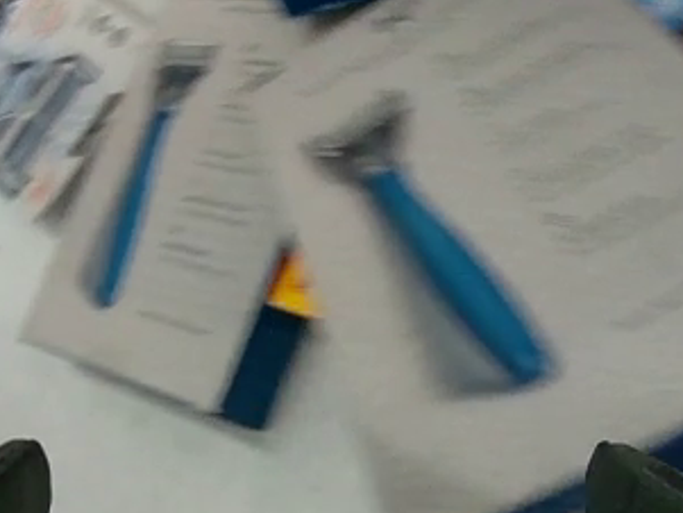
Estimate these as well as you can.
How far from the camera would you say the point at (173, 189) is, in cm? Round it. 36 cm
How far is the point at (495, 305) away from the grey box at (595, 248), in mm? 25 mm
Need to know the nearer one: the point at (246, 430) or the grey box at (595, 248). The grey box at (595, 248)
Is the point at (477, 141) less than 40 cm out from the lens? Yes
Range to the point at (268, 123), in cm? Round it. 29 cm
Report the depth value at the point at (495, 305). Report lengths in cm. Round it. 20 cm
